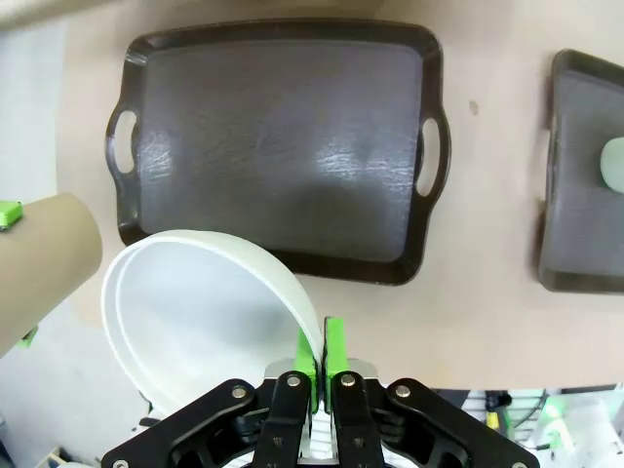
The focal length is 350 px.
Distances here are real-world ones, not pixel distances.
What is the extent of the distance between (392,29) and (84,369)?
2.238m

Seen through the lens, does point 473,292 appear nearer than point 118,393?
Yes

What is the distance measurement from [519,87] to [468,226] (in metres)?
0.178

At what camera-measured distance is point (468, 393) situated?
0.567 metres

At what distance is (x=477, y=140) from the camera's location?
358 mm

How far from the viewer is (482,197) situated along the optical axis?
0.371m

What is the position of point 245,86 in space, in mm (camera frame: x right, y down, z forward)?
(-80, -182, 387)

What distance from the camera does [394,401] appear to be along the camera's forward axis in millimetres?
95

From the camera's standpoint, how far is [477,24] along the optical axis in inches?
12.81

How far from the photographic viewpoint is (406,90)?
358 mm

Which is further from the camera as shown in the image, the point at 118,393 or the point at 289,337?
the point at 118,393

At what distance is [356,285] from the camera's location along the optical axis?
422 mm

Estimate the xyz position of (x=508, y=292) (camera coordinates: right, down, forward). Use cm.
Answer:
(24.1, 6.5, 38.9)

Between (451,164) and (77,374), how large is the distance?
2312 millimetres

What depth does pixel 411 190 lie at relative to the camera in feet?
1.253

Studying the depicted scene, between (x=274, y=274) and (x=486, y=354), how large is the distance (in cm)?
39.7

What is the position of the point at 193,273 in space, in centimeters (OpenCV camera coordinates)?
(-5.5, 1.5, 15.7)

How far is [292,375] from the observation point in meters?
0.108

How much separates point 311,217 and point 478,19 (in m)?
0.313

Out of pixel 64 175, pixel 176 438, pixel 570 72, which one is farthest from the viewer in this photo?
pixel 64 175

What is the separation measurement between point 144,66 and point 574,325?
2.227 ft

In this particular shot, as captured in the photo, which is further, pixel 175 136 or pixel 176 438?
pixel 175 136

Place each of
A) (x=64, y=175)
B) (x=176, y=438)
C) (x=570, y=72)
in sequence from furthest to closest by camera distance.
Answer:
(x=64, y=175) > (x=570, y=72) > (x=176, y=438)
